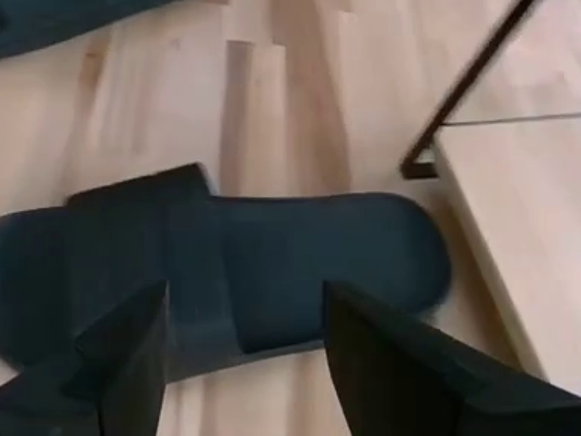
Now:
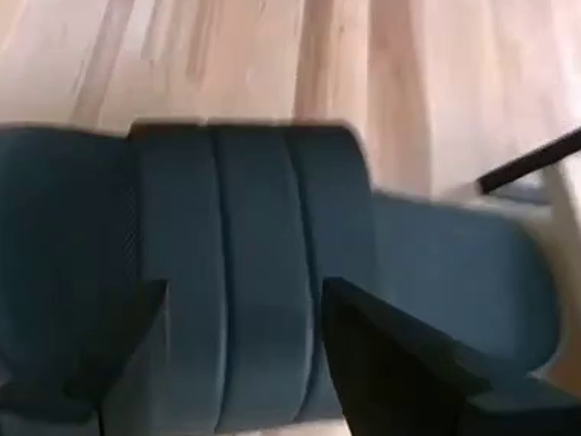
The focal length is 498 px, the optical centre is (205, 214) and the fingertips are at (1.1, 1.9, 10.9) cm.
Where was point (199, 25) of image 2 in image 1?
[140, 114]
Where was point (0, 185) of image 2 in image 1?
out of view
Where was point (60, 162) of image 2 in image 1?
[33, 229]
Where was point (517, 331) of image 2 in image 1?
[411, 282]
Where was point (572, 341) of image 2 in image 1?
[471, 284]
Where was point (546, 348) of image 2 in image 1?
[436, 288]
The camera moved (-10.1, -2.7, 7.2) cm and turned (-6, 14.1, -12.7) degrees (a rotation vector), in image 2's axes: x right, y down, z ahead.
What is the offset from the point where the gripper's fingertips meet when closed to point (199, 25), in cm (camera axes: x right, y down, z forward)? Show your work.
In image 1: (140, 114)
Lens distortion: small
With the camera's turn undone = (140, 114) rotated by (6, -14.1, 12.7) degrees = (38, 23)
Disparity in x = 38 - 199 = -161 px
Pixels from centre = 38 - 205 = -167 px
Depth = (focal length * move right - pixels from centre * move ahead) / disparity = (498 * (-10.1) - (-167) * 7.2) / (-161) = (-5029.8 - (-1202.4)) / (-161) = -3827.4 / (-161) = 23.8 cm
Right of the camera = (x - centre x) * depth / focal length = (199 - 205) * 23.8 / 498 = -0.3 cm
Down from the camera = (y - centre y) * depth / focal length = (25 - 214) * 23.8 / 498 = -9.0 cm
From the fingertips = (right, down, depth) - fingertips = (-0.3, -9.0, 23.8) - (1.1, 1.9, 10.9) = (-1.4, -10.9, 12.9) cm
If I closed now, would that point be between the fingertips? no
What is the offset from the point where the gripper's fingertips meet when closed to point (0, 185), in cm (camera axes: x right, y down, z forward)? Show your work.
In image 1: out of view, so can't triangulate
Estimated depth: about 14.7 cm
Right of the camera = (x - centre x) * depth / focal length = (0 - 205) * 14.7 / 498 = -6.1 cm
Down from the camera = (y - centre y) * depth / focal length = (185 - 214) * 14.7 / 498 = -0.9 cm
From the fingertips = (right, down, depth) - fingertips = (-6.1, -0.9, 14.7) - (1.1, 1.9, 10.9) = (-7.2, -2.8, 3.8) cm
If I closed now, would that point be between the fingertips? no
